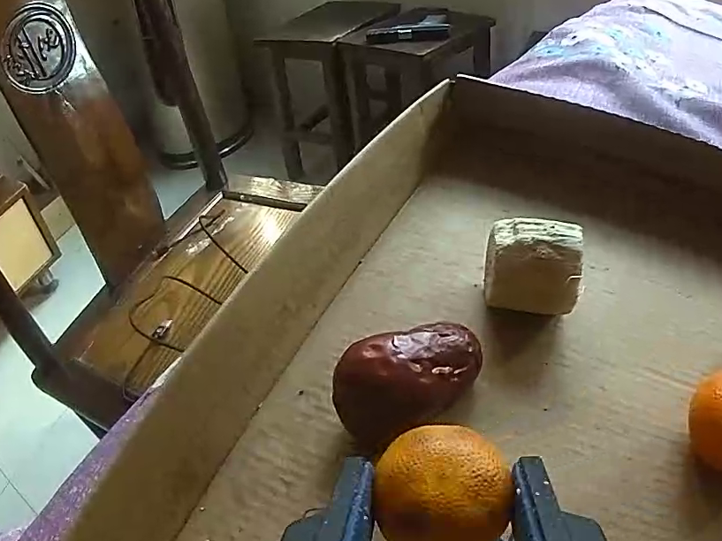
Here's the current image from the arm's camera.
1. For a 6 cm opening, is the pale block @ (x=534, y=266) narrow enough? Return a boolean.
True
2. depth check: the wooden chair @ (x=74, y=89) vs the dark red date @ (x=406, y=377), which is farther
wooden chair
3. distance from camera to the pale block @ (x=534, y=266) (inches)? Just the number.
6.8
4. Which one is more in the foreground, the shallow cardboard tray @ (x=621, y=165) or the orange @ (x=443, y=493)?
orange
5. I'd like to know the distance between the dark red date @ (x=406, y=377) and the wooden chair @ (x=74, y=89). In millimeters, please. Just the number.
577
